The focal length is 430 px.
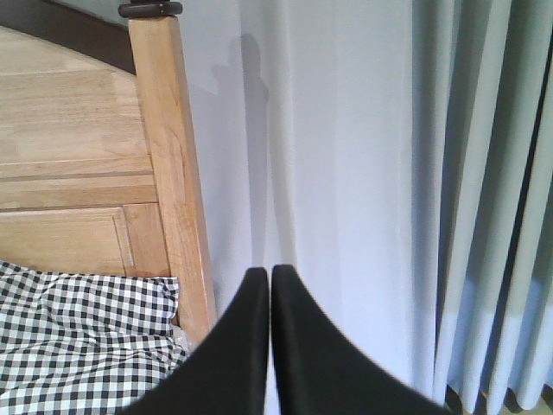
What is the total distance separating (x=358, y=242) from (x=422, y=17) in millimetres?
433

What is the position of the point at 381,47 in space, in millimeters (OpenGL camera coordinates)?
(196, 243, -745)

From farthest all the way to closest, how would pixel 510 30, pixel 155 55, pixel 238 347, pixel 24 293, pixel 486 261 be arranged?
pixel 486 261, pixel 510 30, pixel 24 293, pixel 155 55, pixel 238 347

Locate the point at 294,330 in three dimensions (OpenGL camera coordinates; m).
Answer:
(0.005, -0.028, -0.085)

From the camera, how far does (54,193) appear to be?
73.5 cm

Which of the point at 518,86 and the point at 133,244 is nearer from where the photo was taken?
the point at 133,244

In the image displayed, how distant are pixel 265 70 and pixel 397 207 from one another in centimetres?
35.3

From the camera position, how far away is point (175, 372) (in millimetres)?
70

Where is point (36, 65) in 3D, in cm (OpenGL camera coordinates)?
(-35.5, 18.9, -66.3)

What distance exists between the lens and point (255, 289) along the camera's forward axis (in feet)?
0.336

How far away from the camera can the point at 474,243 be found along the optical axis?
991 millimetres

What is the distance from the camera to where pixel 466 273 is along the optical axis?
100.5cm

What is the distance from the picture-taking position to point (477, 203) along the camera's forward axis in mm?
914

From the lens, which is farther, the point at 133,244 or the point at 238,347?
the point at 133,244

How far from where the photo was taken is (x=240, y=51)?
0.767 m

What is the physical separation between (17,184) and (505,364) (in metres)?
1.124

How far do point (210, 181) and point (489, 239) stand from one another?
0.623 m

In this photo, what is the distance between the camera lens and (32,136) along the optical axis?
70.2cm

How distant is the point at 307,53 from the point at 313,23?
0.049 metres

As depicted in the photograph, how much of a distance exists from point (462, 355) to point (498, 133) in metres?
0.577

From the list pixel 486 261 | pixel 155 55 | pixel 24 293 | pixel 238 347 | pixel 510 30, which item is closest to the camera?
pixel 238 347

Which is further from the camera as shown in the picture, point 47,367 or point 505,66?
point 505,66

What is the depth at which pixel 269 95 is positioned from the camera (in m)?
0.771
